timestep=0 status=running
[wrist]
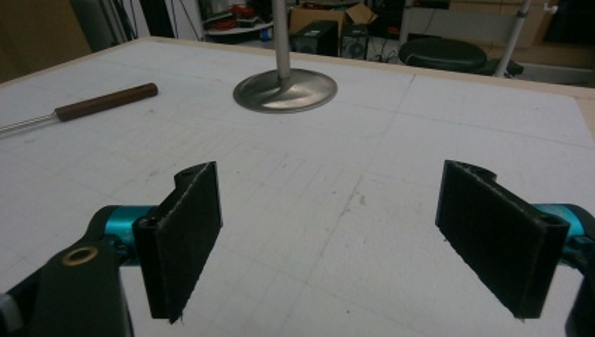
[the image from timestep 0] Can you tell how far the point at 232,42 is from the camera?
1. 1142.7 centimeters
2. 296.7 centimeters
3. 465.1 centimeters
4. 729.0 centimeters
2.
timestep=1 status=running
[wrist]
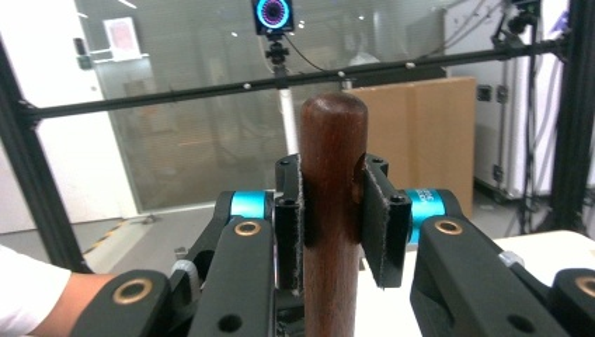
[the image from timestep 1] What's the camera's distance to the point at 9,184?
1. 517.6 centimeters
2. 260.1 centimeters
2.
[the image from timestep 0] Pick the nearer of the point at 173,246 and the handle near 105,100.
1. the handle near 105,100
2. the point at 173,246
2.
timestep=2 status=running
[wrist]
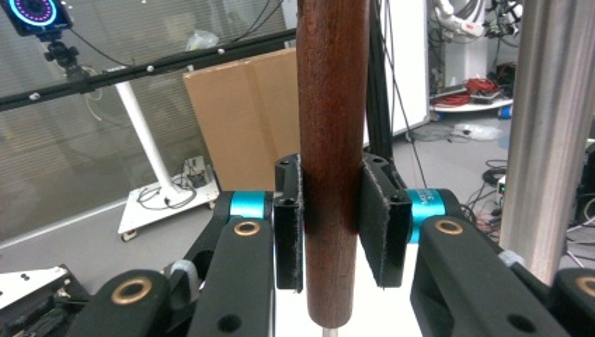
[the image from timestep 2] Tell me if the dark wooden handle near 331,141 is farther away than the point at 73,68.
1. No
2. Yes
1.
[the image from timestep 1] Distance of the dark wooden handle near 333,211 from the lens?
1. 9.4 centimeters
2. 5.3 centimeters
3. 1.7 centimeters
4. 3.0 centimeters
1.
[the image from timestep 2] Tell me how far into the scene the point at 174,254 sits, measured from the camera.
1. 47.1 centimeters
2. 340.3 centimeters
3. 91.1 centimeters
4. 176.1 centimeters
4.
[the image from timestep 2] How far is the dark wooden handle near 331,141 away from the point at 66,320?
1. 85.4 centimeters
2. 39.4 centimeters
2.
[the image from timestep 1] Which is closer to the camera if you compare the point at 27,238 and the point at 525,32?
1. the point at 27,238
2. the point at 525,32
2.
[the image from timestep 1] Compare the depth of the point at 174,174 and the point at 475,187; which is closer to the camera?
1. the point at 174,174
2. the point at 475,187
2.
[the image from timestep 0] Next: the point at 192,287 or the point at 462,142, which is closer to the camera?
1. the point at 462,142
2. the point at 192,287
2.
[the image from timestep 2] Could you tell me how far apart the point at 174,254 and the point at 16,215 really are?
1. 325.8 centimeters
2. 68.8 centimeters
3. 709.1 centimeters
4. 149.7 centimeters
4.
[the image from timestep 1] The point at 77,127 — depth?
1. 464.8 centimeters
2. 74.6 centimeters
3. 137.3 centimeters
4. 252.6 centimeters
4.
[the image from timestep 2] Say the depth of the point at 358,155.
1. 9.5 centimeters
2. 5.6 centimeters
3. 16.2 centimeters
1.
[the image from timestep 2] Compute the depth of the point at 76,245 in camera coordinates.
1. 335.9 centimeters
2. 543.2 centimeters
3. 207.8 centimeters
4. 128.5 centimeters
3.
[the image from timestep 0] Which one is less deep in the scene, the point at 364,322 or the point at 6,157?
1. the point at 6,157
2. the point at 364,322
2.
